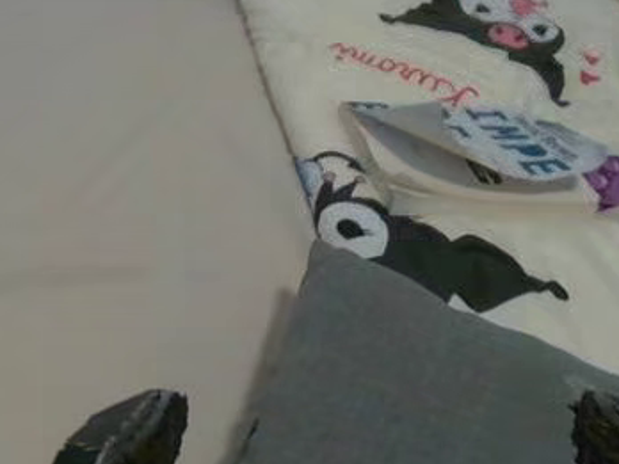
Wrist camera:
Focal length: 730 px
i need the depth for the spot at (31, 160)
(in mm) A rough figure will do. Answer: 574
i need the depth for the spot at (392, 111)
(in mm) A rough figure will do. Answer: 658
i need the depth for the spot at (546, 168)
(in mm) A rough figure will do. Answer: 638
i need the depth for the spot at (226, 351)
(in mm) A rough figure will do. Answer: 478
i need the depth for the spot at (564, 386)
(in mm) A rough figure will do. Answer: 347
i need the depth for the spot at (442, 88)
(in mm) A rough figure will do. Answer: 729
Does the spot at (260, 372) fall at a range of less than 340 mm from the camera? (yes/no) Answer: no
